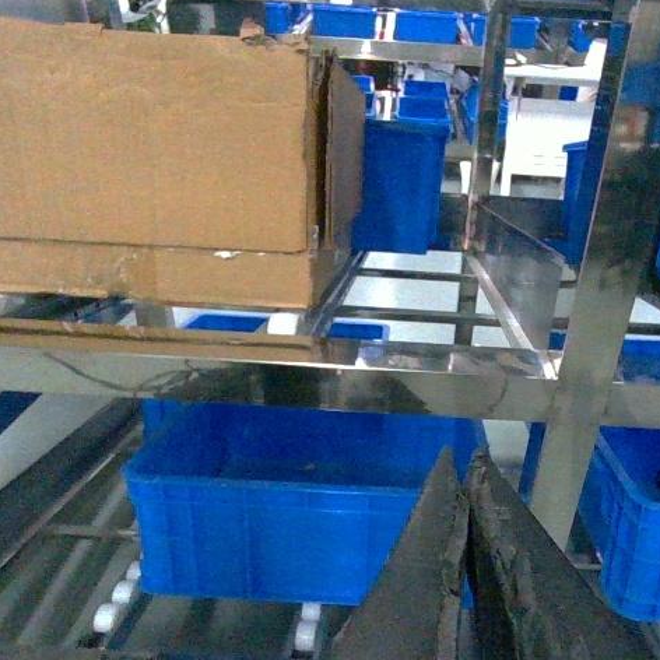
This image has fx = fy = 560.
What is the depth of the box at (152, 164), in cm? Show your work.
Physical size ≈ 18.5 cm
Edge pixels: (143, 298), (161, 36)
Apparent size = sqrt((161 - 143)^2 + (298 - 36)^2) = 263 px
Depth = focal length * physical size / apparent size = 560 * 18.5 / 263 = 39.4 cm
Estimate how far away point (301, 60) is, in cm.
37.6
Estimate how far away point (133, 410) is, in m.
1.077
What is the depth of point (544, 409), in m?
0.388
